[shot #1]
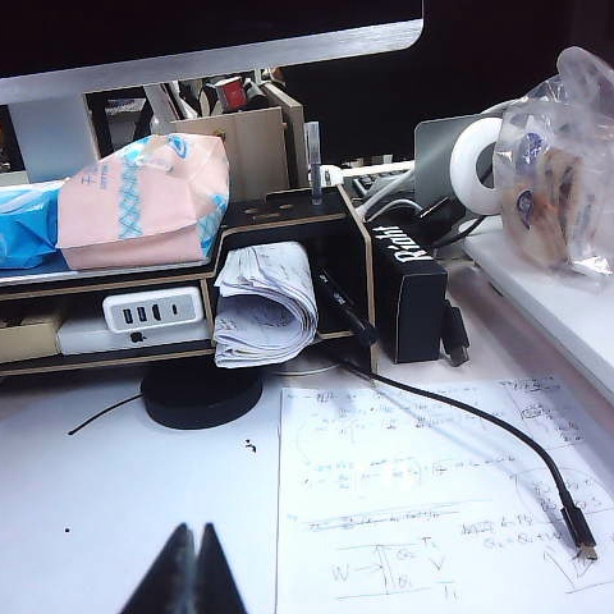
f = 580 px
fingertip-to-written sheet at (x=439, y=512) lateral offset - right: 11.4 cm
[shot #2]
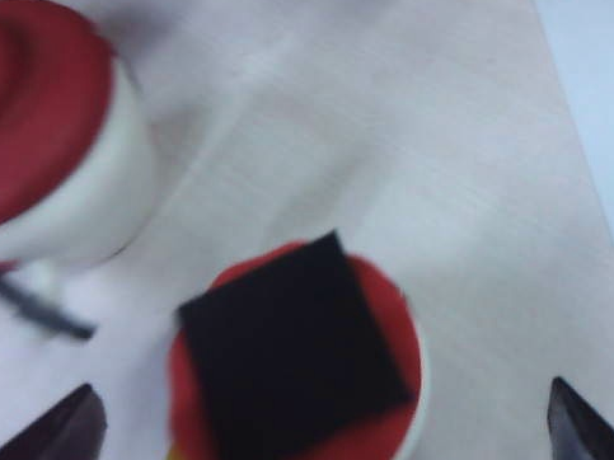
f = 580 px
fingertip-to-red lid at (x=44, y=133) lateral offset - left: 6.5 cm
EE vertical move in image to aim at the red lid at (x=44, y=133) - up
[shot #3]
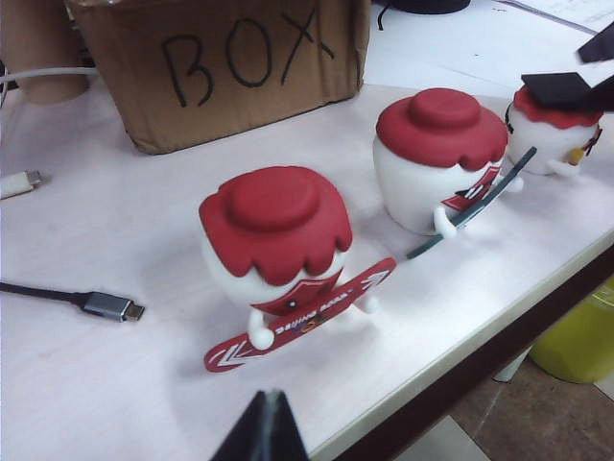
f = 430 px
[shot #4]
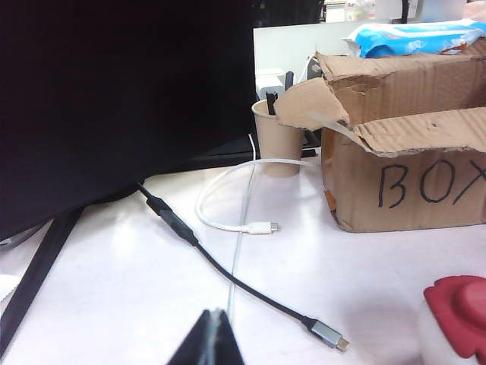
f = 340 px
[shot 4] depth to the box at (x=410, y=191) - 34.2 cm
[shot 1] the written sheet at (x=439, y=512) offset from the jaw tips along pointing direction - 16.8 cm
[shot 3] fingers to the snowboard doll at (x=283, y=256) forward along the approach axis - 7.4 cm
